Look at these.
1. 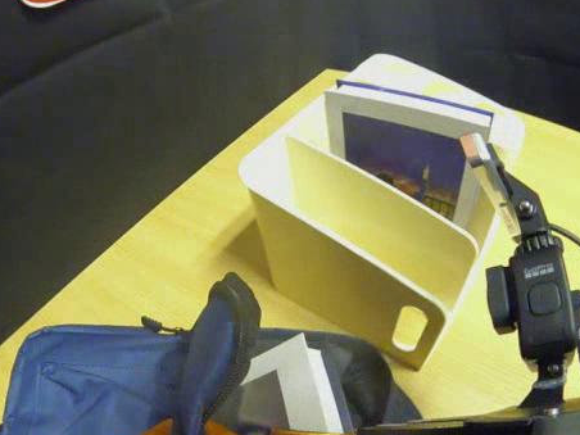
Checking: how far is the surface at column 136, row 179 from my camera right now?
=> 56.4 centimeters
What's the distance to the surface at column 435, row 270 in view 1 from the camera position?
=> 41.4 centimeters
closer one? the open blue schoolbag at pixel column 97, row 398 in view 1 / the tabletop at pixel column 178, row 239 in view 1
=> the open blue schoolbag
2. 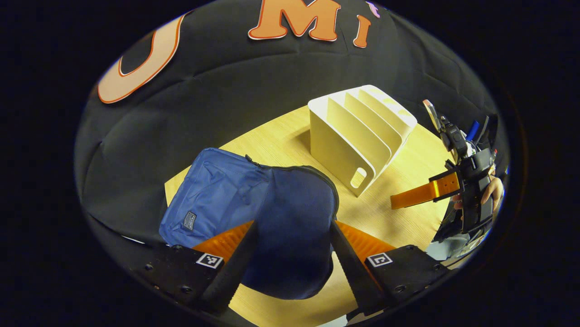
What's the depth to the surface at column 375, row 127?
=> 35.8 centimeters
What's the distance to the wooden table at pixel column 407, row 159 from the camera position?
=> 40.3 centimeters
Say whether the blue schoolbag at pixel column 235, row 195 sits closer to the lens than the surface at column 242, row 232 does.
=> no
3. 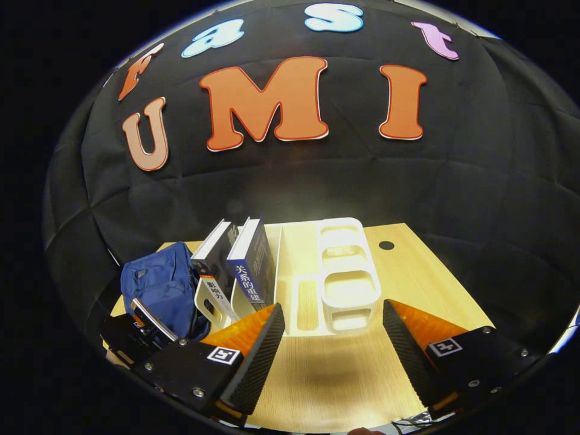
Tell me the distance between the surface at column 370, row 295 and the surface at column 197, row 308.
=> 38.5 centimeters
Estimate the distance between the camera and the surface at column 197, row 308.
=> 37.7 centimeters
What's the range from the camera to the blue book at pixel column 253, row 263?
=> 30.3 centimeters
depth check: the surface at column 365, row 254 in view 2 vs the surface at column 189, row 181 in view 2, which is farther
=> the surface at column 189, row 181 in view 2
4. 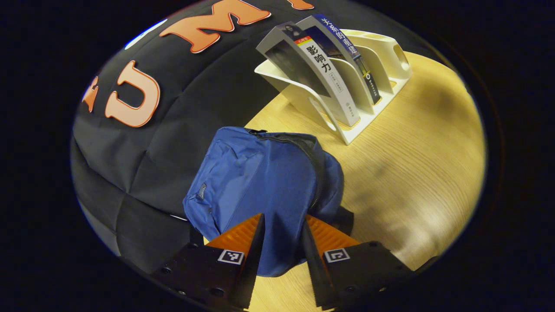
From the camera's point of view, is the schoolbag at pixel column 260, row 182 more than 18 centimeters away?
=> yes
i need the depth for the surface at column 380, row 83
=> 19.6 centimeters
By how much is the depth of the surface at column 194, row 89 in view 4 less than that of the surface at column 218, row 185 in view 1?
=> 26.4 centimeters
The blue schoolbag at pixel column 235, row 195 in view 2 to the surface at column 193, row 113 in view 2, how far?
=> 30.8 centimeters
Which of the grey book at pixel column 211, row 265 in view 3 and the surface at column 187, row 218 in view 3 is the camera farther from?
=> the surface at column 187, row 218 in view 3
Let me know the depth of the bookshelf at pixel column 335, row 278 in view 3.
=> 31.6 centimeters
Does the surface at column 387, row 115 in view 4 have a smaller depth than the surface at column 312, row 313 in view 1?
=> yes
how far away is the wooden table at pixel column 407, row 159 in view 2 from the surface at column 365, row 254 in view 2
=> 51.8 centimeters
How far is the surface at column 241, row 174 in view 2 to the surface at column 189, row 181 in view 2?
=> 15.4 centimeters
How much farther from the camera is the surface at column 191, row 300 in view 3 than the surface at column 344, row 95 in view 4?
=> 19.4 centimeters
